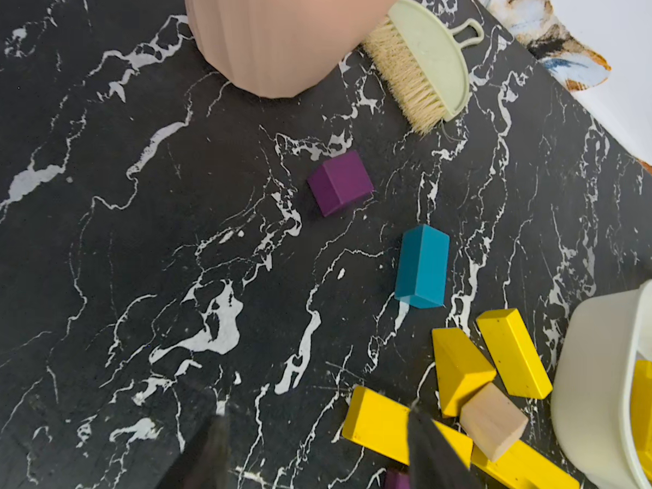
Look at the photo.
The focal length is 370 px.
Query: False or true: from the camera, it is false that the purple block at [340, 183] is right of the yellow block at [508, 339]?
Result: True
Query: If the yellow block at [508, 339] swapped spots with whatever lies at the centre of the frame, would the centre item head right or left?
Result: Right
